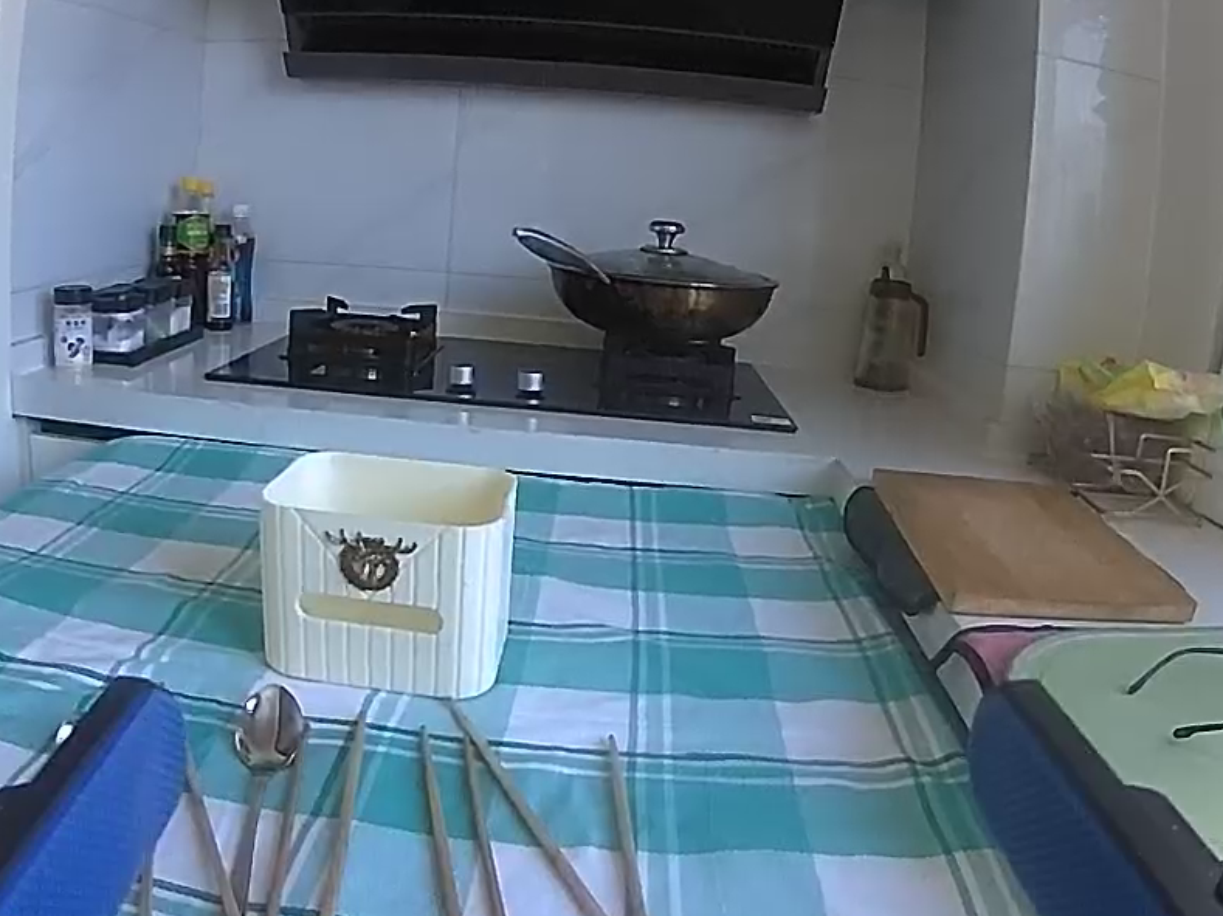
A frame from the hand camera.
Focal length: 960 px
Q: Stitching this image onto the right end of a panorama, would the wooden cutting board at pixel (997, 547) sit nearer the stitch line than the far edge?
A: No.
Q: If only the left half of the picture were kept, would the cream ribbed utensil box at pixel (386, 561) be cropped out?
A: No.
